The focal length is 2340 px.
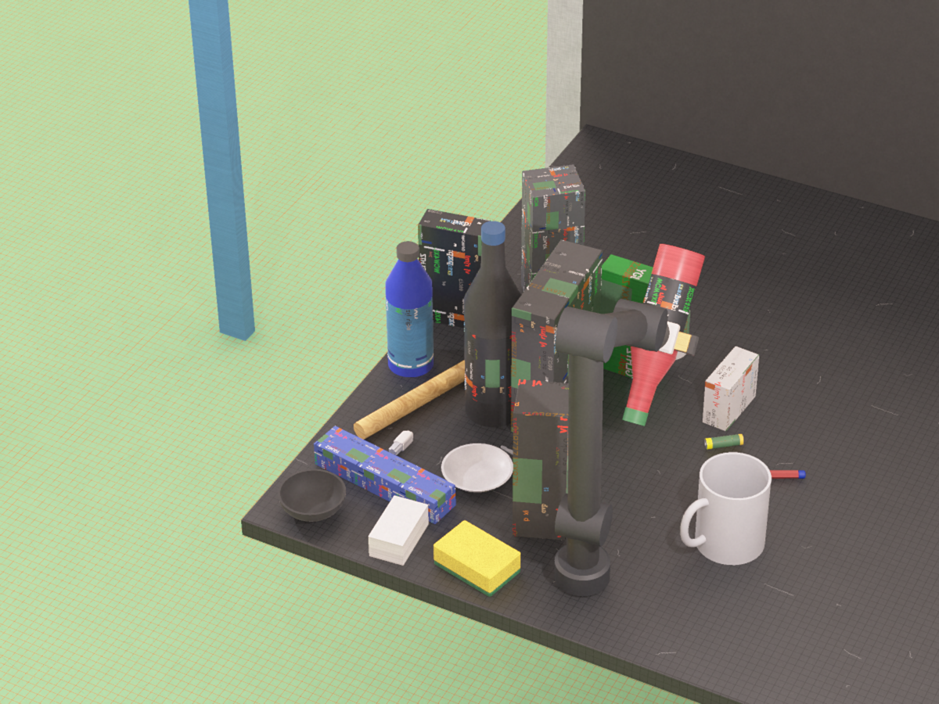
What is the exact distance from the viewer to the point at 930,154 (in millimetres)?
3428

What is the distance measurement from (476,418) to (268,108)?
7.490 ft

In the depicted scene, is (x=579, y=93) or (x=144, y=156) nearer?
(x=579, y=93)

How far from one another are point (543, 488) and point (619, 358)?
351mm

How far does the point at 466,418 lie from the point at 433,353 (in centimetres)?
12.4

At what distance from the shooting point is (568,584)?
112.90 inches

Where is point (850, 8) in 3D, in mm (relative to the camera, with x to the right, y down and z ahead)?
(546, -492, 3350)

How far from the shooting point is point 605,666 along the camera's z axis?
281.9 cm

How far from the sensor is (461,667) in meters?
3.926

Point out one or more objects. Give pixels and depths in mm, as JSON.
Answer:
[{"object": "bottle", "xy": [409, 314], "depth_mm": 3143}]

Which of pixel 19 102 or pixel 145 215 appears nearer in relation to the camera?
pixel 145 215

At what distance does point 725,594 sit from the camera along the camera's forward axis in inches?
113.33

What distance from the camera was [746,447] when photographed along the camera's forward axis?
3093mm

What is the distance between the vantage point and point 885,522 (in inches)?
117.26

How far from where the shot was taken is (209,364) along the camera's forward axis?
14.962ft

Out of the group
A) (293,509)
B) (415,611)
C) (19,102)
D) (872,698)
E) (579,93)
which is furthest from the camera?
(19,102)

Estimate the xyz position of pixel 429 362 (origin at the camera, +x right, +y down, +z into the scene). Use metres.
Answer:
(-0.054, 0.015, 3.214)

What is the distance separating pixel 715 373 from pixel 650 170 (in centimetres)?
59.0
